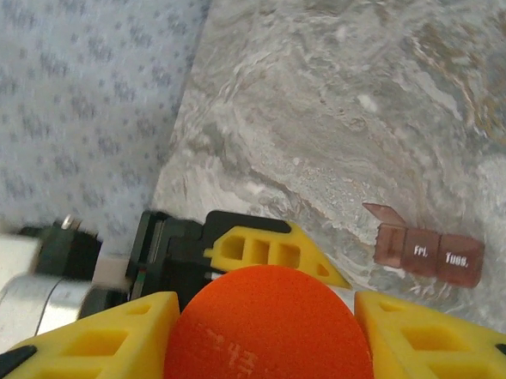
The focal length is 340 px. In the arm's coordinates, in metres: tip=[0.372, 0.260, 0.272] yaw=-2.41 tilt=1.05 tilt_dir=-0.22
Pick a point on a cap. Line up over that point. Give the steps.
Cap: at (260, 353)
Spot straight below the gripper: (265, 308)
Gap right in the picture ≈ 0.013 m
Gap up in the picture ≈ -0.010 m
Picture right, in the arm's axes = (cos(yaw), sin(yaw)) = (cos(-2.41), sin(-2.41)) = (-0.744, -0.668)
Picture up, in the arm's axes = (-sin(yaw), cos(yaw)) = (0.668, -0.744)
Move = gap right · picture right + gap up · picture up = 0.013 · (-0.744, -0.668) + (-0.010) · (0.668, -0.744) = (-0.016, -0.001) m
New position = tip + move = (0.372, 0.260) + (-0.016, -0.001) = (0.356, 0.259) m
Distance to move = √((-0.016)² + (-0.001)²) = 0.016 m
Lined up before moving (within 0.02 m)? 0.016 < 0.02, so yes
